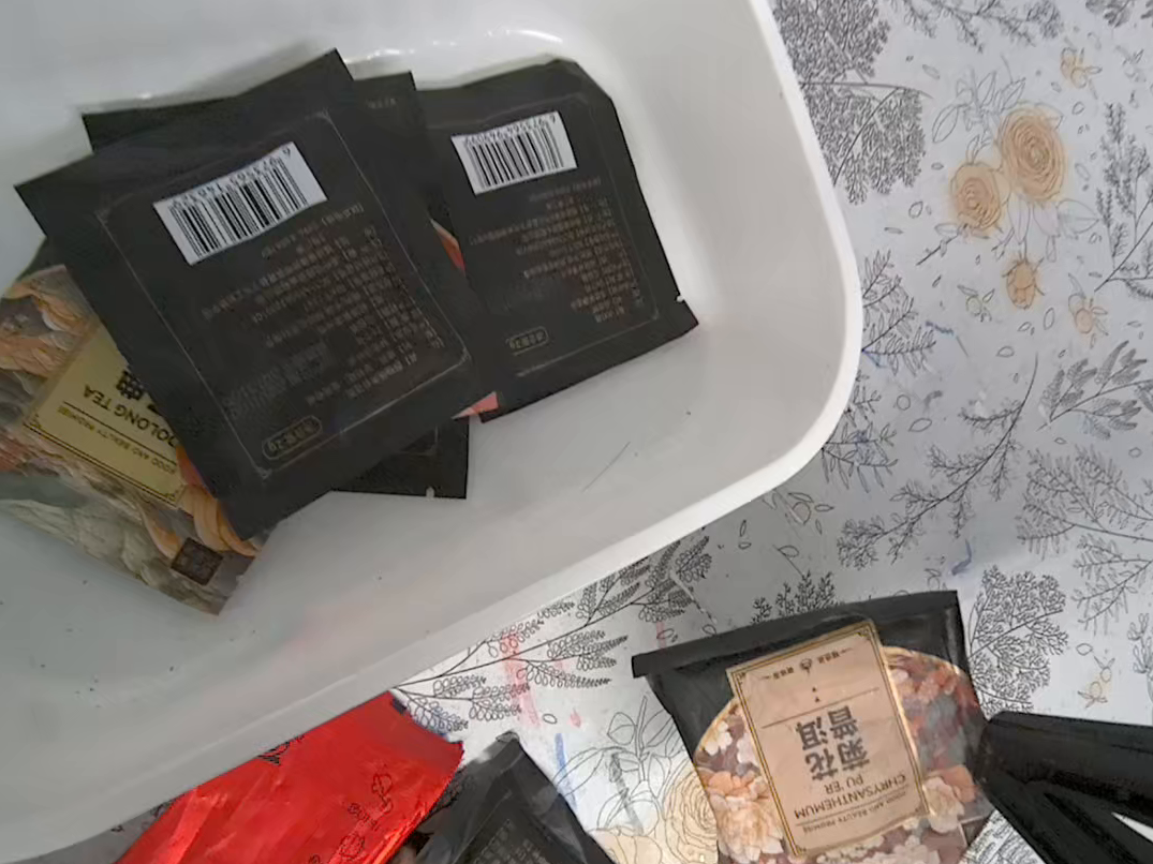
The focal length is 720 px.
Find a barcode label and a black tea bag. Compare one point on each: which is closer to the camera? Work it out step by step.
Barcode label: pixel (257, 195), depth: about 17.8 cm
Black tea bag: pixel (573, 281), depth: about 22.2 cm
Comparison: 17.8 < 22.2
Closer: barcode label
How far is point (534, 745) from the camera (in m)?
0.22
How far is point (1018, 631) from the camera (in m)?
0.30
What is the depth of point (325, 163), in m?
0.18
